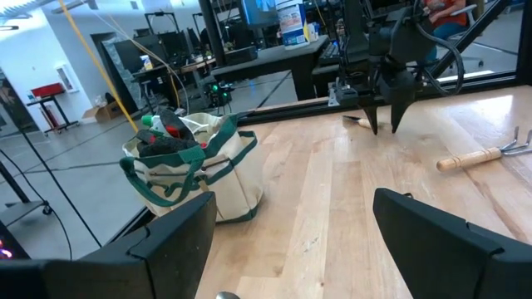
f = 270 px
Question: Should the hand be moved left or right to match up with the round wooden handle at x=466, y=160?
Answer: right

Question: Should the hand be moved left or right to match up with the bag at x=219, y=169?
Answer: left

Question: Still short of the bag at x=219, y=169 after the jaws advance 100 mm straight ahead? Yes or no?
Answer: Yes.

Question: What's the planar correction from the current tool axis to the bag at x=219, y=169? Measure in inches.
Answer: left by 2.8 and down by 3.0

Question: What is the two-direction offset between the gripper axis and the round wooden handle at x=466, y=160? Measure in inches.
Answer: right by 10.7 and down by 3.4

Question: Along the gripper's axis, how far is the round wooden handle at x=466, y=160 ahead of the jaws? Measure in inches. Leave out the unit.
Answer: 10.1

